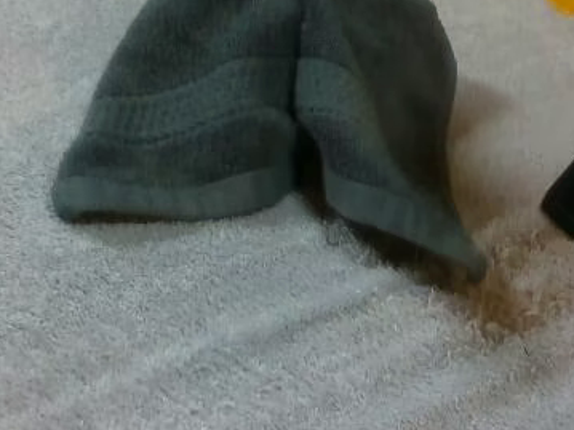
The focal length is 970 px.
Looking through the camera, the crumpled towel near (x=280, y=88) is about 48 centimetres away.
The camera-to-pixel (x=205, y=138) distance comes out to 46 centimetres.
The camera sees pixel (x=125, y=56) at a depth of 47 centimetres.
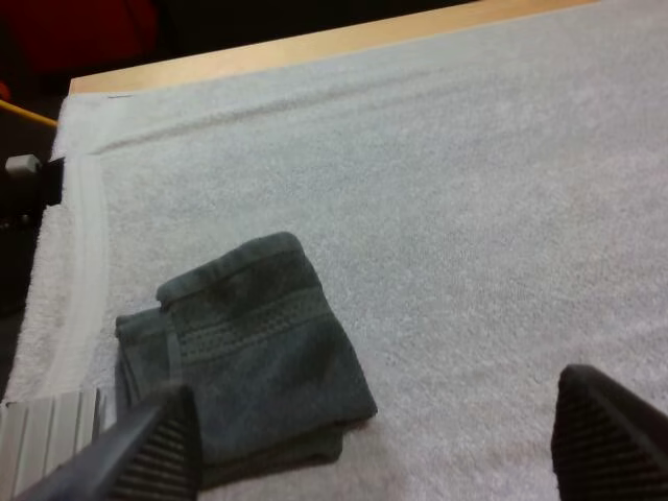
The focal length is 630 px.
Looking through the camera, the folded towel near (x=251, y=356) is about 43 centimetres away.
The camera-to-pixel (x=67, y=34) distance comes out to 120 centimetres.
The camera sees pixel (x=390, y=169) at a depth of 60 centimetres.
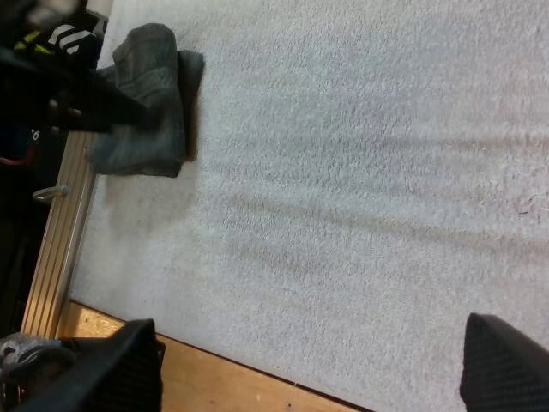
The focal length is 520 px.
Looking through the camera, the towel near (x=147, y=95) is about 58 centimetres away.
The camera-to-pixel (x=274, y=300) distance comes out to 47 centimetres.
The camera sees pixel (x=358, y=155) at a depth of 44 centimetres.
